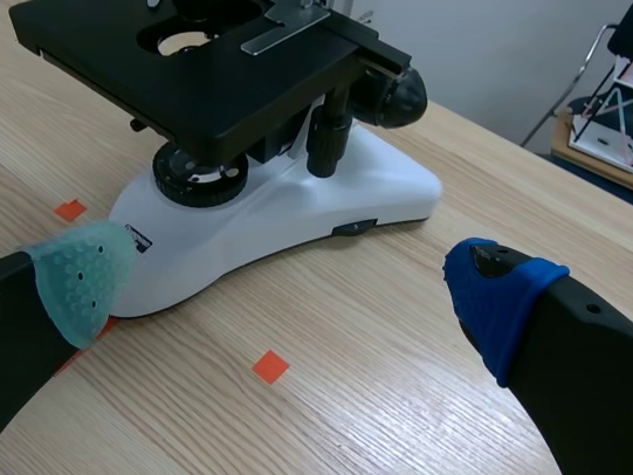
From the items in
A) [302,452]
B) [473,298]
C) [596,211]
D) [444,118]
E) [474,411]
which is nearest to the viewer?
[473,298]

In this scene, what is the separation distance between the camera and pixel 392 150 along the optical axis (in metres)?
0.409

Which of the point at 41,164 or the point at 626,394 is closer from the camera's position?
the point at 626,394

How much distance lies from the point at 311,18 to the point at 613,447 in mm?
253

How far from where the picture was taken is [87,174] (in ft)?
1.339

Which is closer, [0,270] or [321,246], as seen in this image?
[0,270]

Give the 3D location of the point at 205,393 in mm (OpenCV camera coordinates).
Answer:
(-74, 105, 306)

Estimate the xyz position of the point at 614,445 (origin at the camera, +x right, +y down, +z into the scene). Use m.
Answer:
(0.048, 0.034, 0.072)

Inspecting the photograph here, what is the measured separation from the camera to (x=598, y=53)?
1.165 m

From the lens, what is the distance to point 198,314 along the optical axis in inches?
13.43

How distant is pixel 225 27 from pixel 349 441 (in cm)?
26.8

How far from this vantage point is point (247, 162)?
1.081ft

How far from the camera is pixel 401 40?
1352 mm

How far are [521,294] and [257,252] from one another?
0.270 metres

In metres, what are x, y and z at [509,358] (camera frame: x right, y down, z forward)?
(0.043, 0.027, 0.100)

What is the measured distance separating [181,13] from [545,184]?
16.39 inches

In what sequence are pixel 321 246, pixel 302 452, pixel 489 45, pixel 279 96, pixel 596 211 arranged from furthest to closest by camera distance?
pixel 489 45 > pixel 596 211 > pixel 321 246 > pixel 302 452 > pixel 279 96

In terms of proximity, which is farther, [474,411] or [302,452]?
[474,411]

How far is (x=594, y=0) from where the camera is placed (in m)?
1.115

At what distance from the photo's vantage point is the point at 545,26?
3.908 feet

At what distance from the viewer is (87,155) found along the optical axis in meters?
0.423

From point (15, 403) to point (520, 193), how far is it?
48.6 centimetres

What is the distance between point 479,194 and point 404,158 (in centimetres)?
11.3
